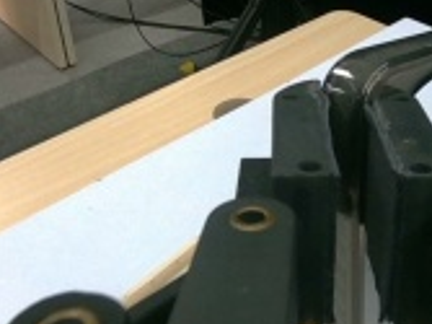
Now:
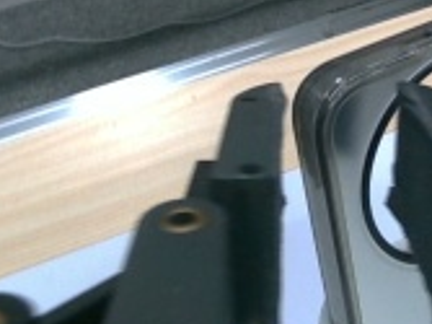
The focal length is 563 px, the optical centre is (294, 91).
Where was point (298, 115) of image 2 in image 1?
moved
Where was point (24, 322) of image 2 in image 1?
on the gripper
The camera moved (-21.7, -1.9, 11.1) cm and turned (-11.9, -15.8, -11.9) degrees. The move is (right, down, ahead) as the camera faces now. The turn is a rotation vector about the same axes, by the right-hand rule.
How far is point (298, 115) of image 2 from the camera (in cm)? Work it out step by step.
Match in image 1: it moved, so can't triangulate
Estimated depth ≈ 9.1 cm
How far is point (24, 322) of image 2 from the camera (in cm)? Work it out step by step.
Match in image 1: it moves with the camera, so can't triangulate
Estimated depth ≈ 5.8 cm
